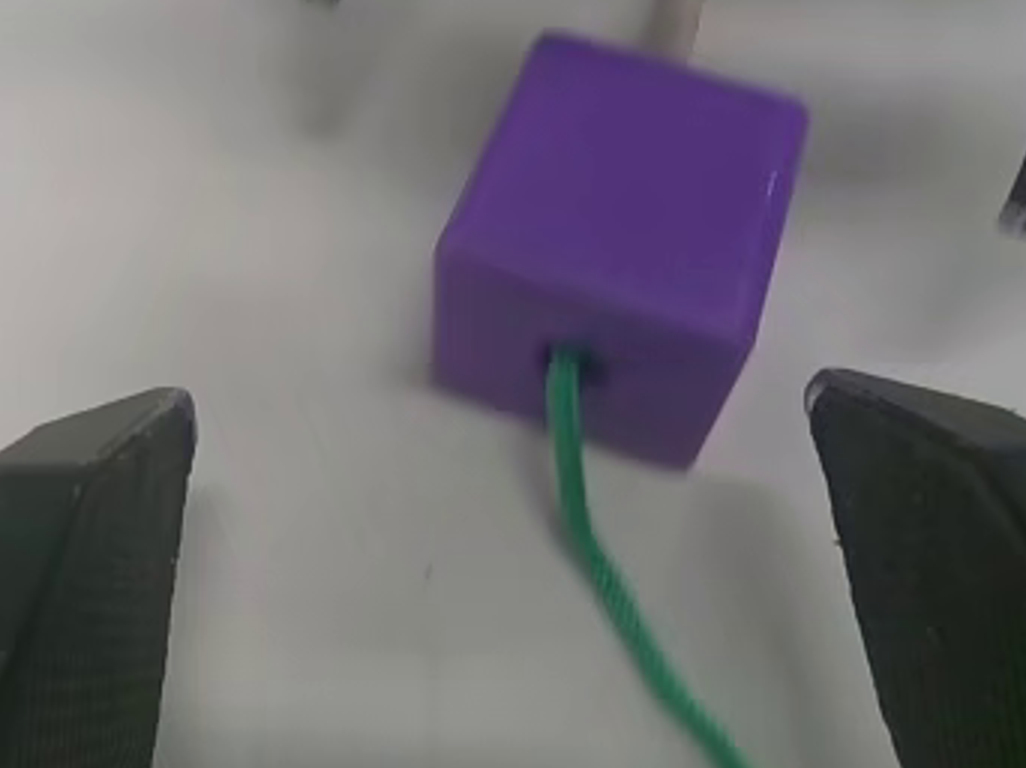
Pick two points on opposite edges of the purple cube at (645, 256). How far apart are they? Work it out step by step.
Real size ≈ 2.9 cm
Endpoints: (460, 201), (765, 292)
Apparent size = √((765 - 460)² + (292 - 201)²) = 318 px
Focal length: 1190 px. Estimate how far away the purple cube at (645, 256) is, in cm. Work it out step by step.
Depth = focal length × real size / apparent size = 1190 × 2.9 / 318 = 10.9 cm
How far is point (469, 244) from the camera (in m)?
0.108
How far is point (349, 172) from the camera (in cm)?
14.1
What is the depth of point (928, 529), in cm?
7.8
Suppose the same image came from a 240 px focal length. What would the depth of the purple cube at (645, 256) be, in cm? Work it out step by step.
Depth = focal length × real size / apparent size = 240 × 2.9 / 318 = 2.2 cm
